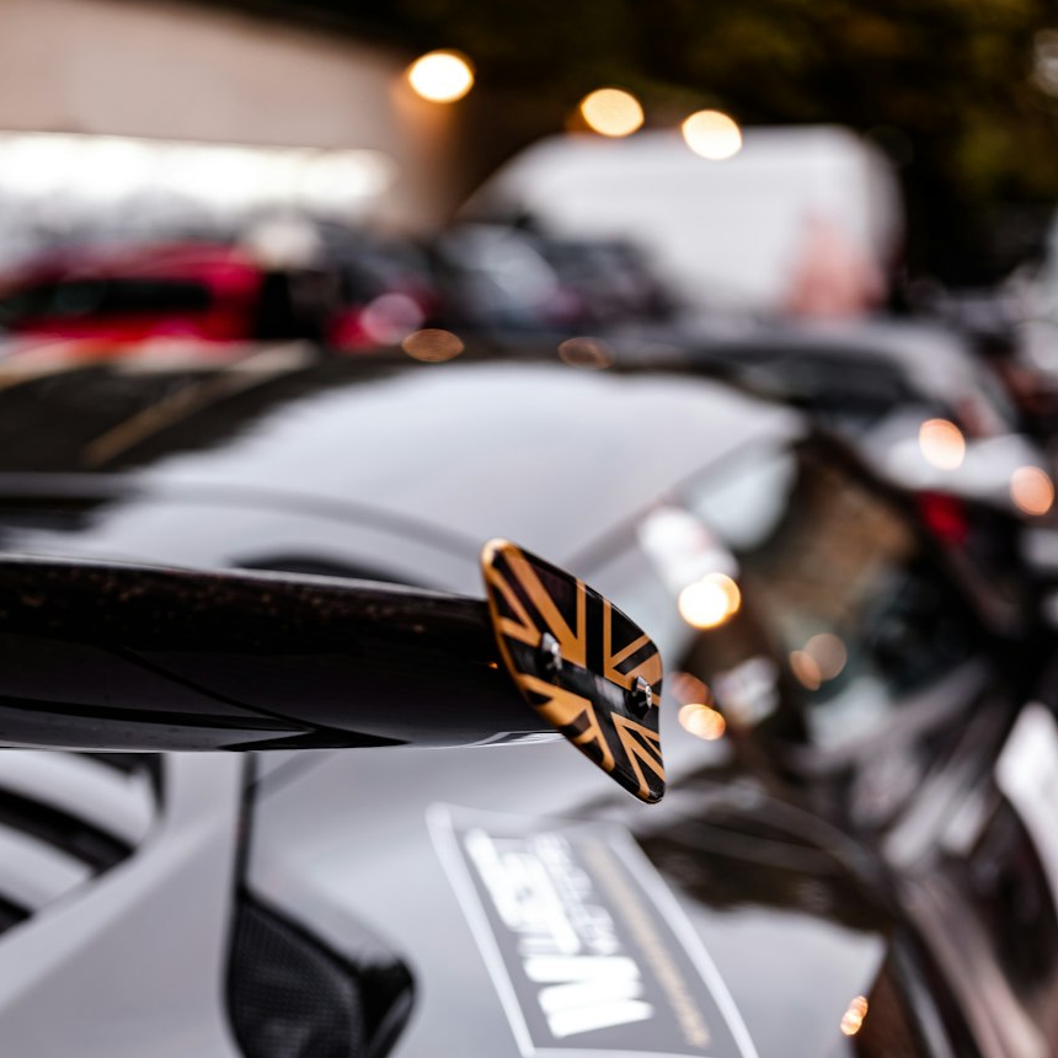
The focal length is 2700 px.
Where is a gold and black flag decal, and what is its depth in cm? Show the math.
Pixel: (580, 664)
Edge pixels: (492, 543), (664, 789)
Apparent span = √((664 − 492)² + (789 − 543)²) = 300 px
True span ≈ 15.8 cm
Distance from the camera = focal length × true span / apparent span = 2700 × 15.8 / 300 = 142.2 cm
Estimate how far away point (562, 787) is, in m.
1.676
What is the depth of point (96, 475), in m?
1.735
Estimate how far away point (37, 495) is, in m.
1.717
